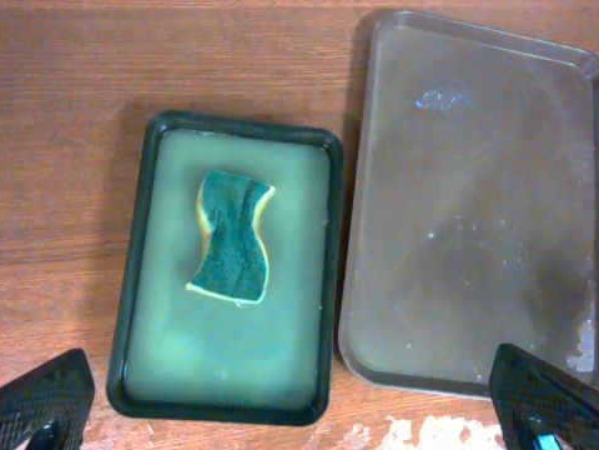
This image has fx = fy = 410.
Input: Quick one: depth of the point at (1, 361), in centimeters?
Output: ~35.7 cm
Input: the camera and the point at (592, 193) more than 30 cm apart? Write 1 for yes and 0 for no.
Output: 1
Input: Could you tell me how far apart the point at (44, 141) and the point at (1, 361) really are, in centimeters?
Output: ~21.1 cm
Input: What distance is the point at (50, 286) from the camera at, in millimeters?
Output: ~375 mm
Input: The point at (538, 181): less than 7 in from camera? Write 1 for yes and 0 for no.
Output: 0
